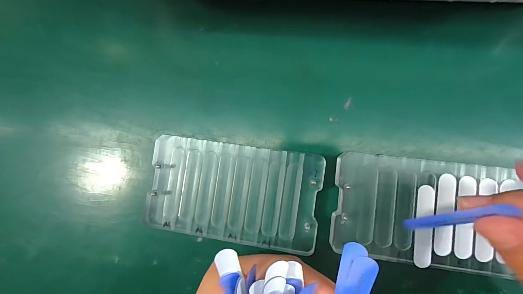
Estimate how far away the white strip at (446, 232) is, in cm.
16.2
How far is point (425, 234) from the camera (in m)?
0.161
